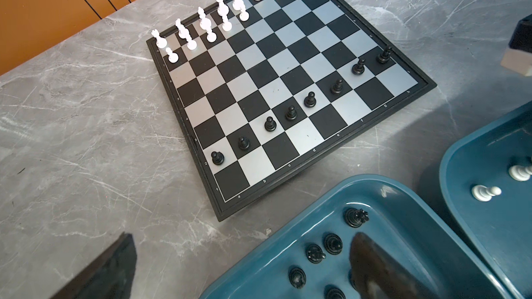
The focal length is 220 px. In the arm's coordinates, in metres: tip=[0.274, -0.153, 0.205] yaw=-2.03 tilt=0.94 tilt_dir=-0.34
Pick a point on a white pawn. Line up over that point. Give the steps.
White pawn: pixel (482, 193)
Spot straight below the gripper: (263, 243)
Offset right in the image: about 0.238 m
Offset up in the image: about 0.042 m
Image right, in the arm's axes = (cos(yaw), sin(yaw)) = (cos(-2.03), sin(-2.03)) = (-0.443, -0.896)
Image up, in the arm's axes = (-sin(yaw), cos(yaw)) = (0.896, -0.443)
Move = offset right * image right + offset up * image up = 0.238 * (-0.443, -0.896) + 0.042 * (0.896, -0.443) = (-0.068, -0.232) m
New position = tip + move = (0.274, -0.153) + (-0.068, -0.232) = (0.206, -0.385) m
Length of the move = sqrt((-0.068)^2 + (-0.232)^2) = 0.242 m
Lined up before moving (within 0.02 m)? 0.242 >= 0.02, so no
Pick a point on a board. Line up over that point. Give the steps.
Board: pixel (283, 54)
Spot straight below the gripper: (263, 243)
Offset right in the image: about 0.040 m
Offset up in the image: about 0.239 m
Image right, in the arm's axes = (cos(yaw), sin(yaw)) = (cos(-2.03), sin(-2.03)) = (-0.443, -0.896)
Image up, in the arm's axes = (-sin(yaw), cos(yaw)) = (0.896, -0.443)
Move = offset right * image right + offset up * image up = 0.040 * (-0.443, -0.896) + 0.239 * (0.896, -0.443) = (0.196, -0.142) m
New position = tip + move = (0.274, -0.153) + (0.196, -0.142) = (0.470, -0.295) m
Length of the move = sqrt(0.196^2 + (-0.142)^2) = 0.242 m
Lined up before moving (within 0.02 m)? 0.242 >= 0.02, so no
